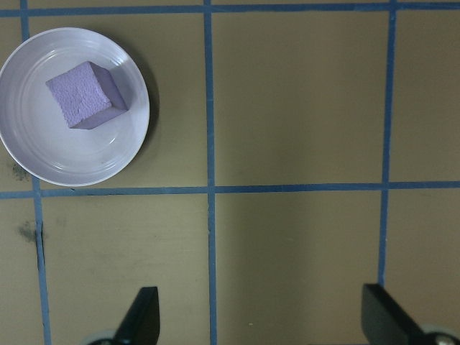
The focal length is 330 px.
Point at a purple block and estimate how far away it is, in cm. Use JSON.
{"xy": [85, 91], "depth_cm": 38.0}
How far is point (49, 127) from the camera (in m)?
0.44
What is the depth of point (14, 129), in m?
0.43
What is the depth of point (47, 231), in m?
0.46
